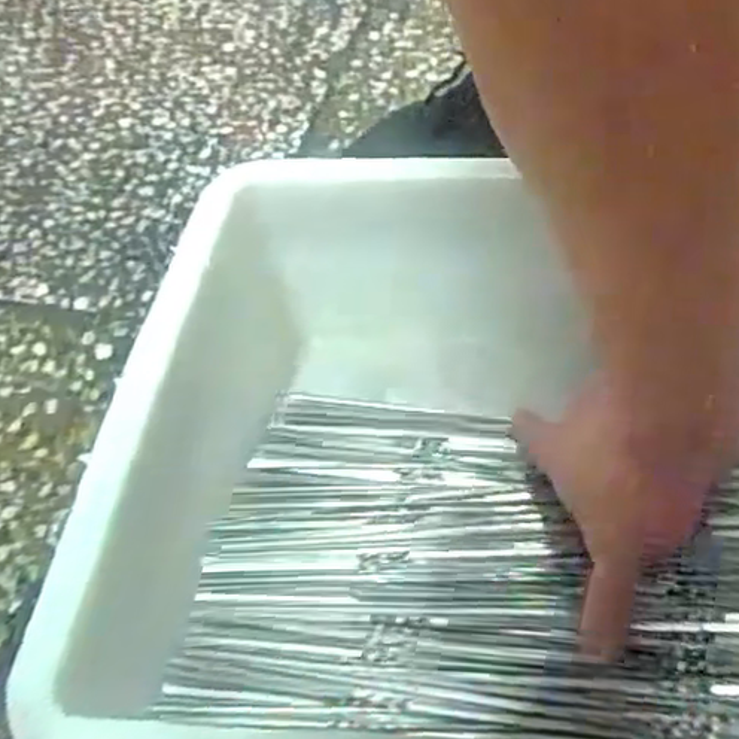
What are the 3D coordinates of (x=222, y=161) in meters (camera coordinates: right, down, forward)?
(-0.109, -0.158, 0.750)

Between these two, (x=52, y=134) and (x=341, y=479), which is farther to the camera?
(x=52, y=134)

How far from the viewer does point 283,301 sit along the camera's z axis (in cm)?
59.4

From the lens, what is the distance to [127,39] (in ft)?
2.850

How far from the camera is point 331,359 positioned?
0.620 m

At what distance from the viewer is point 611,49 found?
31.1 centimetres

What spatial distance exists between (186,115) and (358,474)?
38.1cm

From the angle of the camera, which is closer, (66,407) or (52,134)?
(66,407)

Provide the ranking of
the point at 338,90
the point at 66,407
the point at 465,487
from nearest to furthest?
the point at 465,487 → the point at 66,407 → the point at 338,90

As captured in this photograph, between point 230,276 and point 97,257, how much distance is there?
202 millimetres

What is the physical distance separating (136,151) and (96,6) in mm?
219

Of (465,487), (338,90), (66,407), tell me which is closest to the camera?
(465,487)

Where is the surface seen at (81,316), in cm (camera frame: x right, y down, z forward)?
(-18.6, -3.7, 67.4)

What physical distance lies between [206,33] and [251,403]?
1.447 ft

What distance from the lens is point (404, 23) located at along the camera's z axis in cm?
82.8

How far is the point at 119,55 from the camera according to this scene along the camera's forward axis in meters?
0.853

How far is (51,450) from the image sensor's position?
0.610 m

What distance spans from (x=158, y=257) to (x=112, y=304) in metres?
0.048

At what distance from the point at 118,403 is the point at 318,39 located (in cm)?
47.5

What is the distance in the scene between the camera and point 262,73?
2.660 ft

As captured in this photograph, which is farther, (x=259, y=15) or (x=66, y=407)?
(x=259, y=15)

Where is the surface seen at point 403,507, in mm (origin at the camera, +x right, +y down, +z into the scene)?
(19, 71, 523)

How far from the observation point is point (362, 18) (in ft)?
2.750
